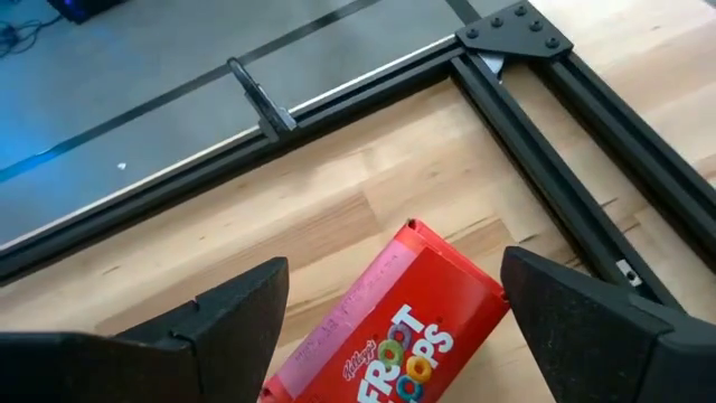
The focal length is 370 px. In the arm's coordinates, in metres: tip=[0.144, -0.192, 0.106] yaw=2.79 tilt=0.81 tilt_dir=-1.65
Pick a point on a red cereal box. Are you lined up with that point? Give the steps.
Red cereal box: at (394, 328)
Spot straight below the gripper: (400, 266)
Gap right in the picture ~ -0.003 m
Gap up in the picture ~ -0.018 m
Picture right, in the arm's axes = (cos(yaw), sin(yaw)) = (cos(2.79), sin(2.79)) = (-0.939, 0.344)
Picture up, in the arm's axes = (-sin(yaw), cos(yaw)) = (-0.344, -0.939)
Move = gap right * picture right + gap up * picture up = -0.003 * (-0.939, 0.344) + (-0.018) * (-0.344, -0.939) = (0.009, 0.016) m
Goal = tip + move = (0.144, -0.192) + (0.009, 0.016) = (0.153, -0.176) m
Length of the move = sqrt(0.009**2 + 0.016**2) = 0.018 m
Lined up (within 0.02 m)? 0.018 < 0.02, so yes
